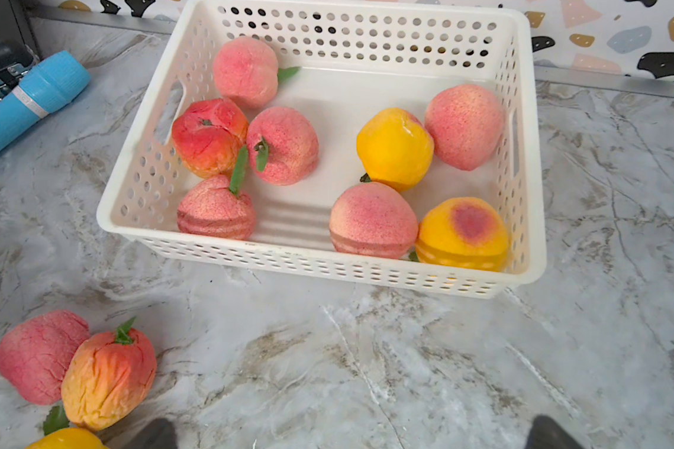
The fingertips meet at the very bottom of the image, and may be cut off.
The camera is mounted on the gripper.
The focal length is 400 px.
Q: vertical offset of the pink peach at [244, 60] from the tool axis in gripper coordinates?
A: up by 1.5in
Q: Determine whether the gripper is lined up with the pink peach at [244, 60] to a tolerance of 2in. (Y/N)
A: N
